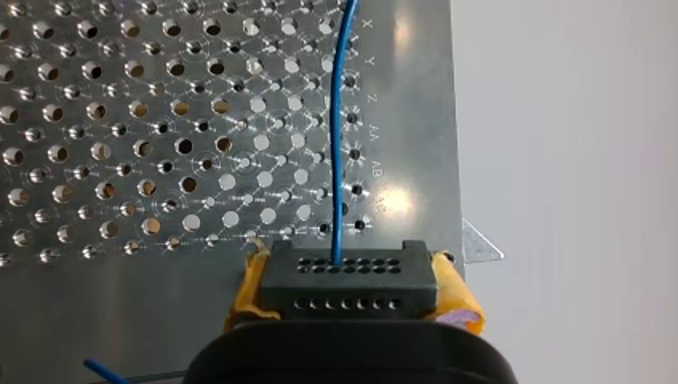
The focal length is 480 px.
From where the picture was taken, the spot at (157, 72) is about 24.6 cm away.
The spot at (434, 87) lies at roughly 27.5 cm from the camera.
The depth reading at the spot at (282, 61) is 25.7 cm.
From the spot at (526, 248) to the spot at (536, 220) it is 2.0 cm.
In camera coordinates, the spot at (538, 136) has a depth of 31.2 cm.
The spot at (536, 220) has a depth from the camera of 31.6 cm.
